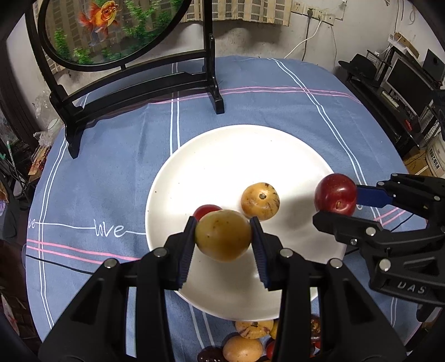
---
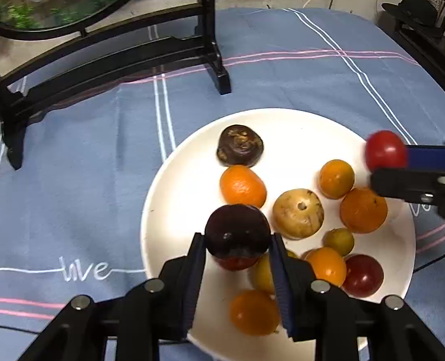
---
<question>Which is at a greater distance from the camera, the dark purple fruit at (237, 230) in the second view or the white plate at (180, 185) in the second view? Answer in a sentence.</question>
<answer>The white plate is further away.</answer>
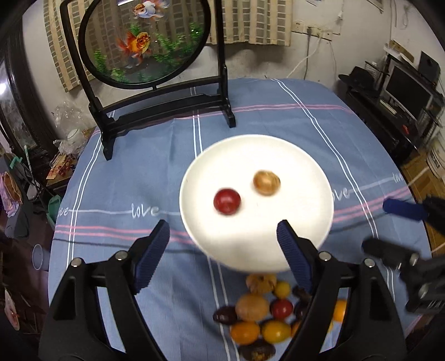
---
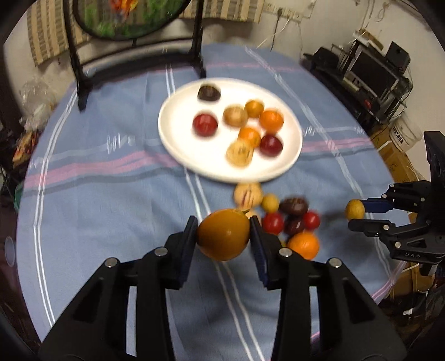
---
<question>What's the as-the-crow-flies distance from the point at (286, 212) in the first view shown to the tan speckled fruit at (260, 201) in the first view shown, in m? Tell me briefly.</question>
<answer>approx 0.051 m</answer>
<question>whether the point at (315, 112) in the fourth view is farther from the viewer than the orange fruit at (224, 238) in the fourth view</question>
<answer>Yep</answer>
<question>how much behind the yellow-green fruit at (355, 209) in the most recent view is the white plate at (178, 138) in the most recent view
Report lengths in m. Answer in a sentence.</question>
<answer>My estimate is 0.120 m.</answer>
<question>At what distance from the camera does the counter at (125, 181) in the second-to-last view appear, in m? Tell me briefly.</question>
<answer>0.326 m from the camera.</answer>
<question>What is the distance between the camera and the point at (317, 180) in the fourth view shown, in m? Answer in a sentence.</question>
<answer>I'd estimate 0.273 m.</answer>
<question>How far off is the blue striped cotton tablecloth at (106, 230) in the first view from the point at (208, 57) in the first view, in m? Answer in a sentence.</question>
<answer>It's about 0.343 m.</answer>
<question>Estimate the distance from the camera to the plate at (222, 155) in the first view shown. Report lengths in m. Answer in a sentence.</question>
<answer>I'd estimate 0.245 m.</answer>
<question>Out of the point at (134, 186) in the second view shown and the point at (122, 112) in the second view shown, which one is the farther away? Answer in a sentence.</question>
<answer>The point at (122, 112) in the second view shown is the more distant one.</answer>
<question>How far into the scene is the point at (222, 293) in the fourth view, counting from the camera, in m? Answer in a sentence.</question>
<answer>I'd estimate 0.171 m.</answer>
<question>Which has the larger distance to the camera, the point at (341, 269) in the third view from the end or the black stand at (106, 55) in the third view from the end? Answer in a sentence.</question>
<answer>The black stand at (106, 55) in the third view from the end is further away.</answer>
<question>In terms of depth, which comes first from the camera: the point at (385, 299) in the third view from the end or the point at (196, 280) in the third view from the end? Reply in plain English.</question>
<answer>The point at (385, 299) in the third view from the end, I think.</answer>
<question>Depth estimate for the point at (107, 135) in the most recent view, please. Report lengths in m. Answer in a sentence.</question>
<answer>The depth is 0.264 m.</answer>
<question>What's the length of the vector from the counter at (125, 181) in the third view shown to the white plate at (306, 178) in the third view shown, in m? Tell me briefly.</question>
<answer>About 0.366 m.</answer>
